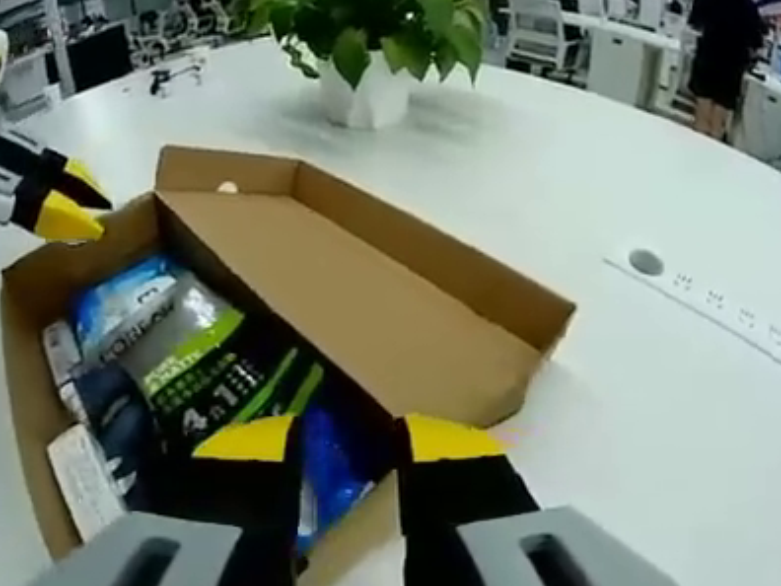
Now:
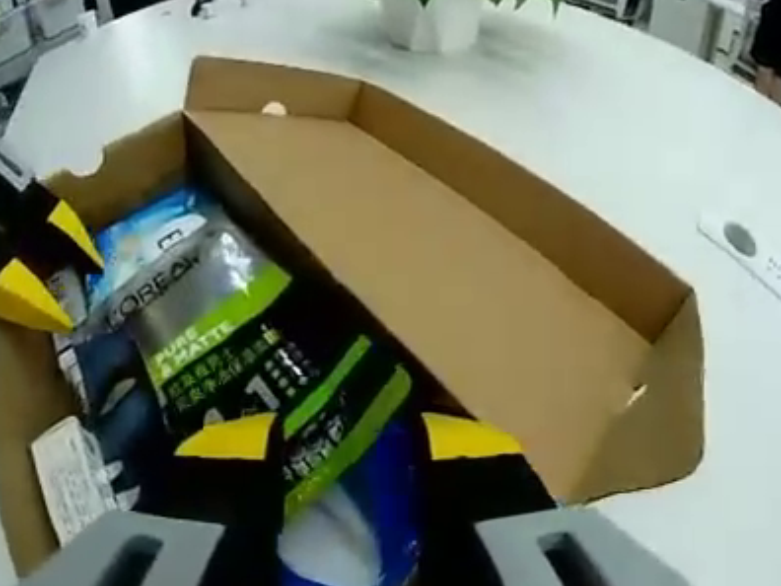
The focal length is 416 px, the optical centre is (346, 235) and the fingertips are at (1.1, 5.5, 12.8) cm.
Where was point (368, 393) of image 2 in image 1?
[295, 385]
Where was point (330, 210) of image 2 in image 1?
[271, 267]
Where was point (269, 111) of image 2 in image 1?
[223, 189]
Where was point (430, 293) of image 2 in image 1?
[344, 321]
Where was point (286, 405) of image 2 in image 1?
[243, 400]
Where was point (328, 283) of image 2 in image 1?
[272, 317]
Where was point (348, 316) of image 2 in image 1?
[286, 339]
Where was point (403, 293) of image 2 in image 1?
[322, 321]
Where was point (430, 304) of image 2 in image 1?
[342, 328]
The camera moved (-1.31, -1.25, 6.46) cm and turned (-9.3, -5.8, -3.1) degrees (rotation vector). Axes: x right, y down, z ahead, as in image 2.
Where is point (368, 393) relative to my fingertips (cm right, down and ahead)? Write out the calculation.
In image 1: (295, 385)
Lens distortion: small
Without the rotation = (295, 385) rotated by (9.3, 5.8, 3.1) degrees = (333, 310)
Shift in y = 310 - 393 = -83 px
Pixels from centre = 310 - 235 = 75 px
Depth = (focal length · move down - pixels from centre · move ahead) / shift = (416 · (-1.25) - 75 · 6.46) / (-83) = (-520 - 484.5) / (-83) = -1004.5 / (-83) = 12.1 cm
Right of the camera ≈ 0.7 cm
Down from the camera ≈ 4.8 cm
Offset = (right, down, depth) - fingertips = (0.7, 4.8, 12.1) - (1.1, 5.5, 12.8) = (-0.4, -0.7, -0.7) cm
Between the fingers? yes
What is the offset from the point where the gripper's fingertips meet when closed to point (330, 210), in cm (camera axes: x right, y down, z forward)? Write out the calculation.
In image 1: (271, 267)
Lens distortion: too large to triangulate
Depth by eye ≈ 18.9 cm
Right of the camera = (x - centre x) · depth / focal length = (330 - 346) · 18.9 / 416 = -0.7 cm
Down from the camera = (y - centre y) · depth / focal length = (210 - 235) · 18.9 / 416 = -1.1 cm
Offset = (right, down, depth) - fingertips = (-0.7, -1.1, 18.9) - (1.1, 5.5, 12.8) = (-1.8, -6.6, 6.1) cm
Between the fingers? no
